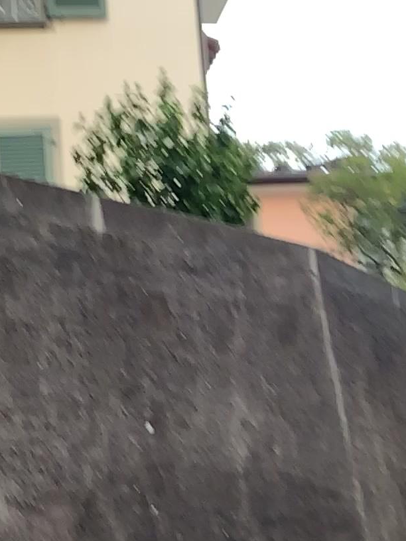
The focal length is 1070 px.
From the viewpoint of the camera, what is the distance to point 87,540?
3.44 meters

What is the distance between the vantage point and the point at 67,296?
3.69 meters

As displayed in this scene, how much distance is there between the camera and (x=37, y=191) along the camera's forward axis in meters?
3.67

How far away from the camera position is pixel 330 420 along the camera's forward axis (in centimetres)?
496

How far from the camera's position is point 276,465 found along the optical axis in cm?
450

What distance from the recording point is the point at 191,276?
4.37 meters

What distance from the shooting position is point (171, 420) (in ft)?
13.1

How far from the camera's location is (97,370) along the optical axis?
146 inches
